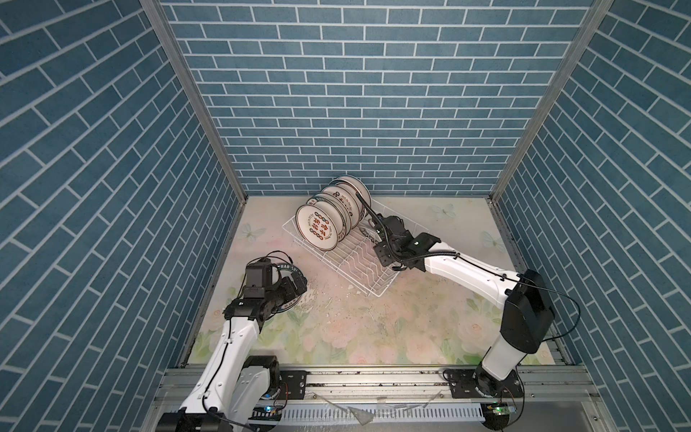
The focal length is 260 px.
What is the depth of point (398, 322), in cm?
87.2
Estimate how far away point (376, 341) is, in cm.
83.3
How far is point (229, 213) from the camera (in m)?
1.17
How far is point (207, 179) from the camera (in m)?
1.00
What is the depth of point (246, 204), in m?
1.22
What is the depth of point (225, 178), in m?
1.13
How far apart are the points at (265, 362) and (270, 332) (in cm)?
20.0
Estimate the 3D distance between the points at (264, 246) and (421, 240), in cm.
69.1
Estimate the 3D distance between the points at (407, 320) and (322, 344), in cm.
28.4
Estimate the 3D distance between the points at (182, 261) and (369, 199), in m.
0.67
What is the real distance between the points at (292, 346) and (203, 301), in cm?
39.4
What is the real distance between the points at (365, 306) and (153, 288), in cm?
62.2
